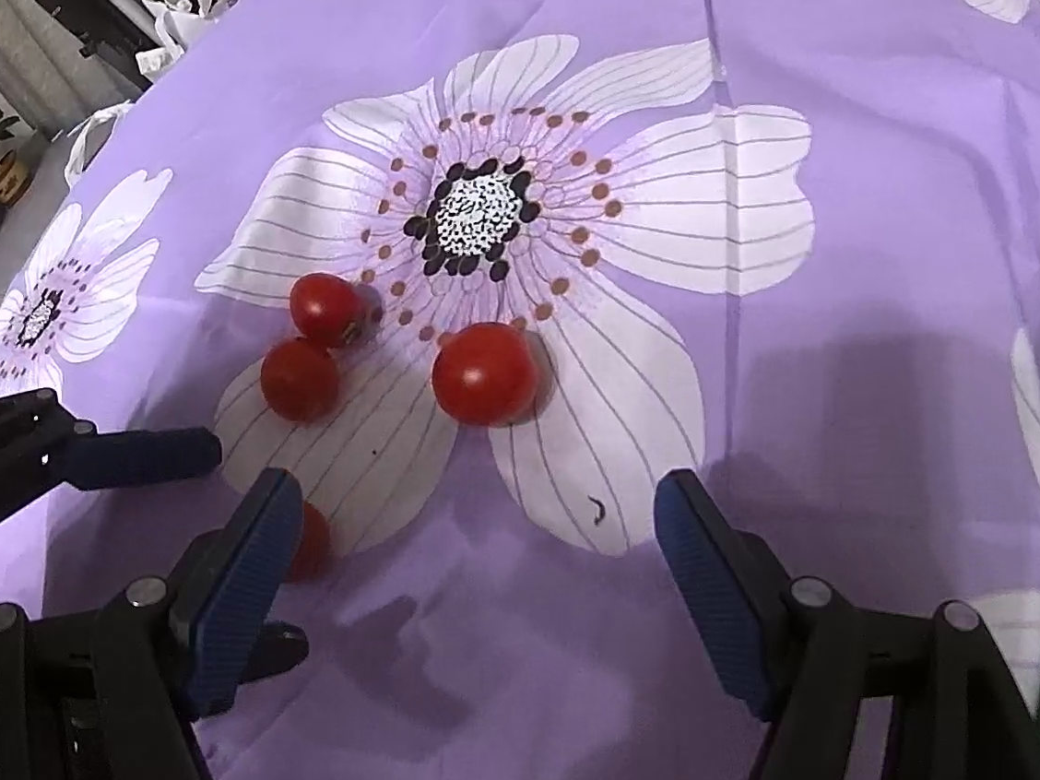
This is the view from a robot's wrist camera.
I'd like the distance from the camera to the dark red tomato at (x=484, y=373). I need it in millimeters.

Approximately 162 millimeters

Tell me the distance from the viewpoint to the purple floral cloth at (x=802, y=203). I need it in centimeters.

Approximately 15.9 centimeters

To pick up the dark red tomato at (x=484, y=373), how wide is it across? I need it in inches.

Approximately 1.2 inches

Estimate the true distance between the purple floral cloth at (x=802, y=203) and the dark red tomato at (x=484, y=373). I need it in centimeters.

Approximately 11.6 centimeters

